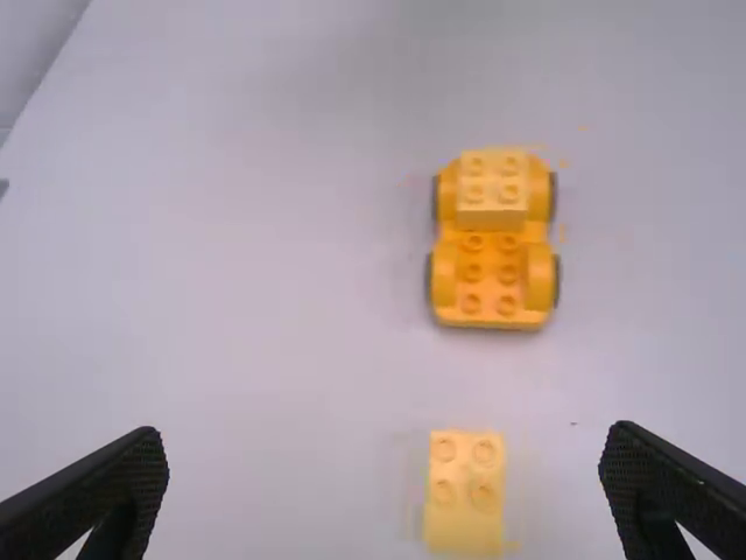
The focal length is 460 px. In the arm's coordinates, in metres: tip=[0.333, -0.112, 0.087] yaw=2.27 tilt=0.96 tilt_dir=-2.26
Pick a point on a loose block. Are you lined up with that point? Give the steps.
Loose block: pixel (464, 491)
Where the gripper would land if lowered vertically: (453, 483)
Error right in the image: about 0.005 m
Error up in the image: about -0.003 m
Image right, in the arm's axes = (cos(yaw), sin(yaw)) = (cos(2.27), sin(2.27)) = (-0.644, 0.765)
Image up, in the arm's axes = (-sin(yaw), cos(yaw)) = (-0.765, -0.644)
Move = error right * image right + error up * image up = 0.005 * (-0.644, 0.765) + (-0.003) * (-0.765, -0.644) = (-0.001, 0.006) m
New position = tip + move = (0.333, -0.112) + (-0.001, 0.006) = (0.332, -0.106) m
Length of the move = sqrt((-0.001)^2 + 0.006^2) = 0.006 m
Lined up (within 0.02 m)? 0.006 < 0.02, so yes
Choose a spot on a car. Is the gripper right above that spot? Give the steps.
Car: pixel (493, 250)
Where the gripper would land if lowered vertically: (453, 483)
Error right in the image: about 0.029 m
Error up in the image: about 0.104 m
Image right, in the arm's axes = (cos(yaw), sin(yaw)) = (cos(2.27), sin(2.27)) = (-0.644, 0.765)
Image up, in the arm's axes = (-sin(yaw), cos(yaw)) = (-0.765, -0.644)
Move = error right * image right + error up * image up = 0.029 * (-0.644, 0.765) + 0.104 * (-0.765, -0.644) = (-0.098, -0.045) m
New position = tip + move = (0.333, -0.112) + (-0.098, -0.045) = (0.235, -0.157) m
Length of the move = sqrt((-0.098)^2 + (-0.045)^2) = 0.108 m
Lined up (within 0.02 m)? 0.108 >= 0.02, so no
